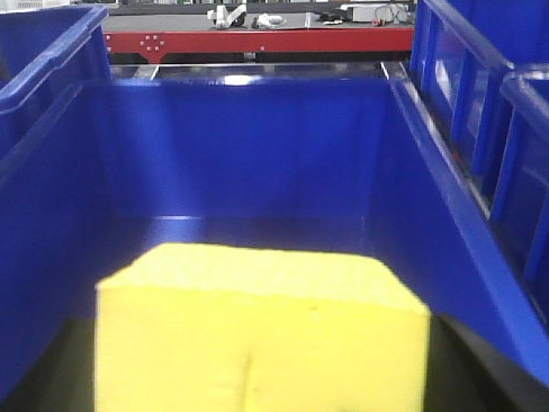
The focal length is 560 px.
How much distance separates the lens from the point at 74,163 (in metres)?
0.548

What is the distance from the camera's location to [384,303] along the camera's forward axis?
0.271 feet

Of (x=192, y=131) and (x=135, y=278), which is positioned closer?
(x=135, y=278)

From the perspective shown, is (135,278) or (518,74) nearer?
(135,278)

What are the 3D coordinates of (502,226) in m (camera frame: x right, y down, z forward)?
(0.244, 0.022, 0.608)

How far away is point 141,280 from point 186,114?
1.757 ft

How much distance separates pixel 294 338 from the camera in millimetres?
82

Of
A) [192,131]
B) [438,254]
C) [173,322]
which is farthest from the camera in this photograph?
[192,131]

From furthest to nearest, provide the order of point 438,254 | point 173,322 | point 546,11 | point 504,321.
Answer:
point 546,11 → point 438,254 → point 504,321 → point 173,322

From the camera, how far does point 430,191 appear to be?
1.384 feet

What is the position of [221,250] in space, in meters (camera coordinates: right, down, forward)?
(-0.010, 0.008, 0.099)

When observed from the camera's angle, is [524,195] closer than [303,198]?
Yes

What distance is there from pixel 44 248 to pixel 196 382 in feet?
1.428

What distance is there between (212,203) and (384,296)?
1.895ft

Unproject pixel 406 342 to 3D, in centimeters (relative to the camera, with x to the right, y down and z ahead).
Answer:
(1.9, 1.9, 7.9)

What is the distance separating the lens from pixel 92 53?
0.725m

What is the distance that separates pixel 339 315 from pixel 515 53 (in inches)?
39.59

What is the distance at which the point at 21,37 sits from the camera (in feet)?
2.551

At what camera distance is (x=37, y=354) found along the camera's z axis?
449 mm

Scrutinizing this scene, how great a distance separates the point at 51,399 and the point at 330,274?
4.7 centimetres

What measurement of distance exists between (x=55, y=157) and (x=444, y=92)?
1.895 feet

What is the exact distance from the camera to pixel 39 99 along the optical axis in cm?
54.5

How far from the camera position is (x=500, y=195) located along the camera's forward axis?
61.0cm
